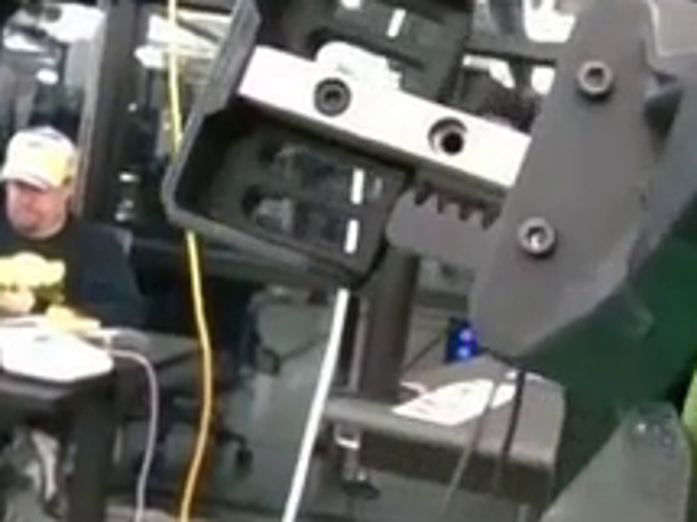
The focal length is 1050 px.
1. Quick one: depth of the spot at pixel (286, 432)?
362.8 centimeters
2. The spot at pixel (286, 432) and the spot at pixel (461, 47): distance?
351.2 centimeters
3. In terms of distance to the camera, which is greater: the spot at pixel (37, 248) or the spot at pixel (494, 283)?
the spot at pixel (37, 248)
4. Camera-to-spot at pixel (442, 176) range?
16.7 centimeters
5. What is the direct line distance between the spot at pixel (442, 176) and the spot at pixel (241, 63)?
3.4 centimeters
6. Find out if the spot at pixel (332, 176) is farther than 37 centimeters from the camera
no
